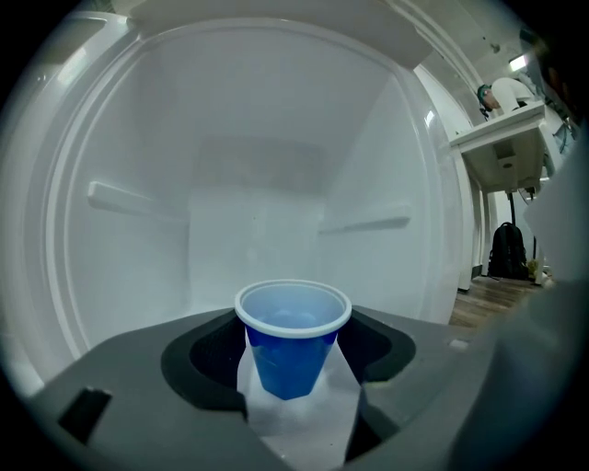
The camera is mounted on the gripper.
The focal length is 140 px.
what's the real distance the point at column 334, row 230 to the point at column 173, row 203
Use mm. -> 215
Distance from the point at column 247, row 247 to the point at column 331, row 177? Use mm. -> 156
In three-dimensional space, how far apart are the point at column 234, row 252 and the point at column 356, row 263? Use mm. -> 156
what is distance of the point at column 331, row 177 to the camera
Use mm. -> 184
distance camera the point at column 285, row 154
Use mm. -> 194
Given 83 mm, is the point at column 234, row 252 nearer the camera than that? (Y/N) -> N
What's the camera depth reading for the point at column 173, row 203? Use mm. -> 148
